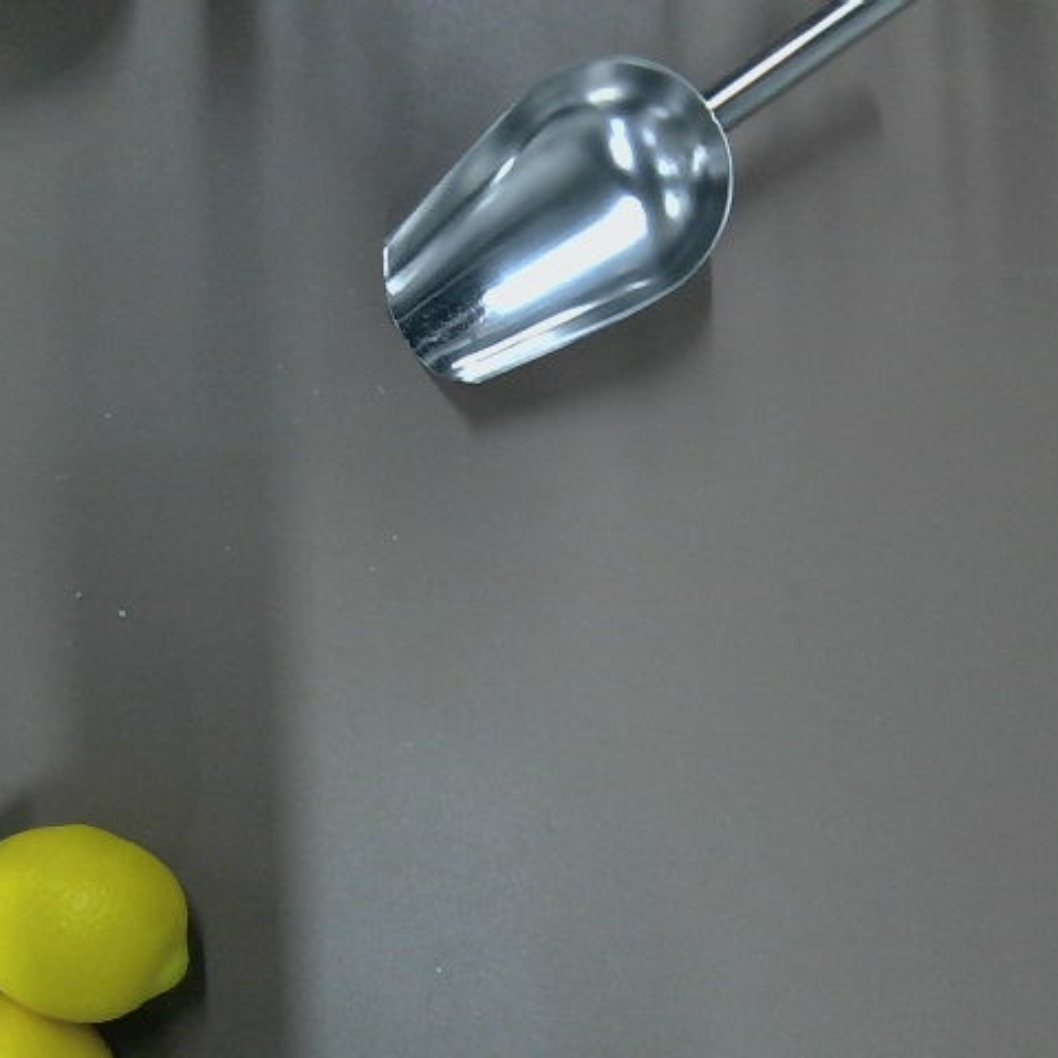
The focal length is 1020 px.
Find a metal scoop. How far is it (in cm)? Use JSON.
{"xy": [587, 203], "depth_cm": 41.3}
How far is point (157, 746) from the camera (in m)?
0.425
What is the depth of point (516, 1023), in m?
0.425
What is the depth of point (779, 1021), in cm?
42.8
